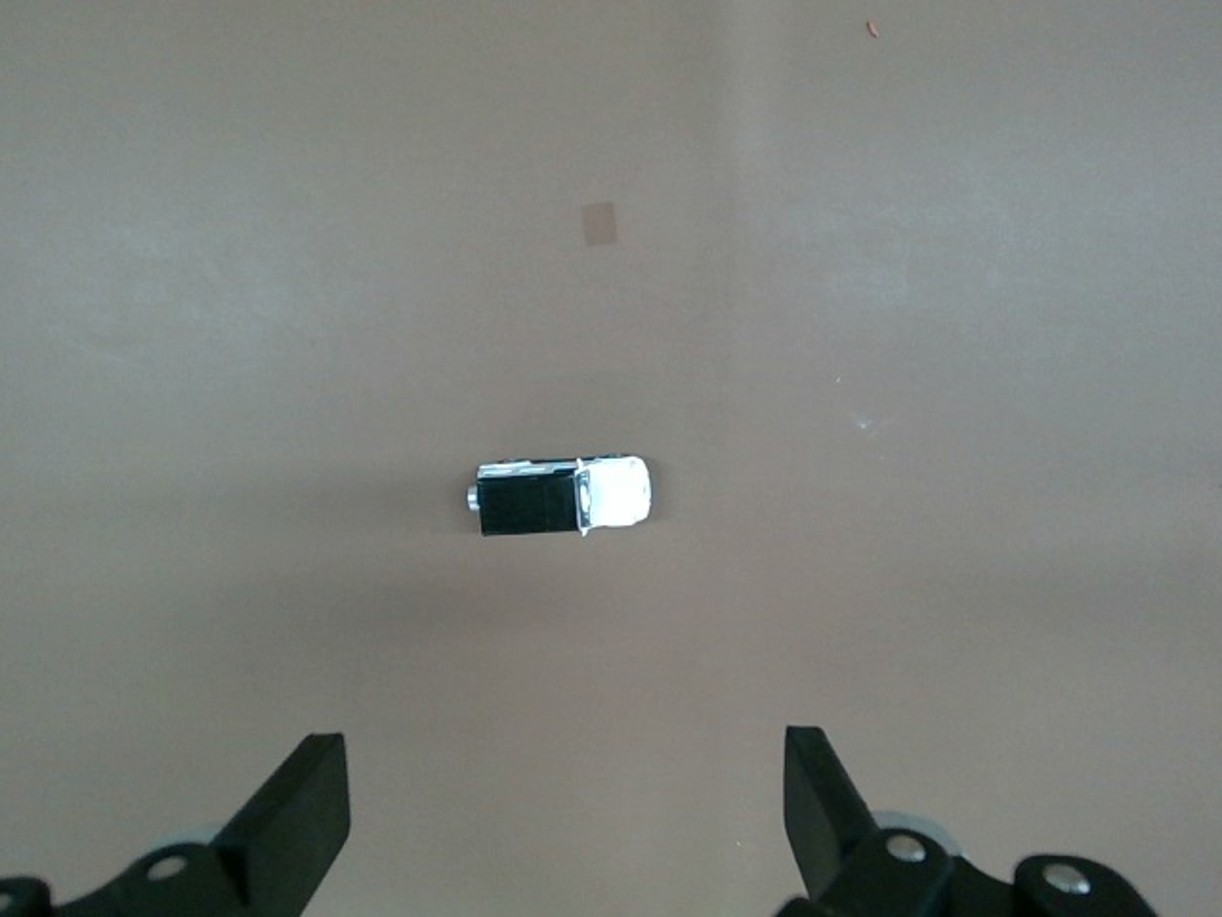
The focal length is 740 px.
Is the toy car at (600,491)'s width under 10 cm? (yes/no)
yes
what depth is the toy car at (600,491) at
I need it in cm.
55.8 cm
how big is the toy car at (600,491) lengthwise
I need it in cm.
13.6 cm
